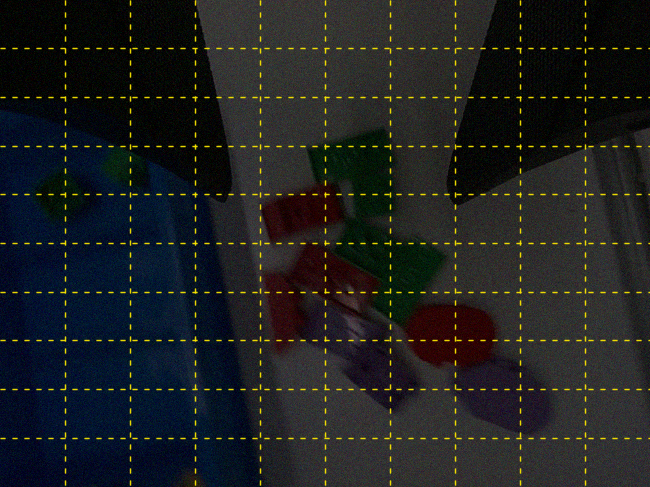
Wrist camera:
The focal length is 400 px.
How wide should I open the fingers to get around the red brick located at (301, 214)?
Approx. 2.9 centimeters

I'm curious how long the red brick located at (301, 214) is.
Approx. 5.8 centimeters

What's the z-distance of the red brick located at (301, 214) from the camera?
Approx. 30.0 centimeters

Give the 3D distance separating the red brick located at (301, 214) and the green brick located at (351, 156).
Approx. 6.2 centimeters

